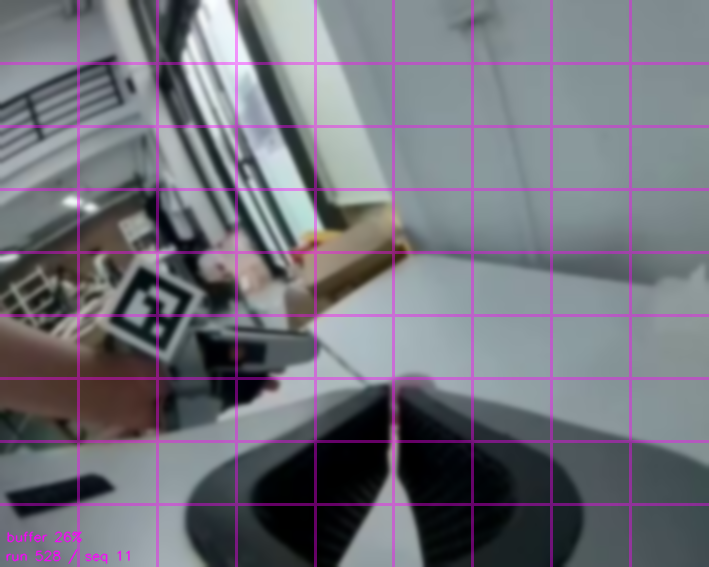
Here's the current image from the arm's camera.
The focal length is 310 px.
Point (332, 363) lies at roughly 561 mm from the camera.
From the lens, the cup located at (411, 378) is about 350 mm away.
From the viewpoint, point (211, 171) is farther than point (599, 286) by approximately 2721 mm.
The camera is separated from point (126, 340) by 229 mm.
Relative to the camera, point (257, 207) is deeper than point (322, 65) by 1253 mm.
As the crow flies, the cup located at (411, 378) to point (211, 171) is 3436 mm.
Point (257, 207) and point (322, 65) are 1426 mm apart.
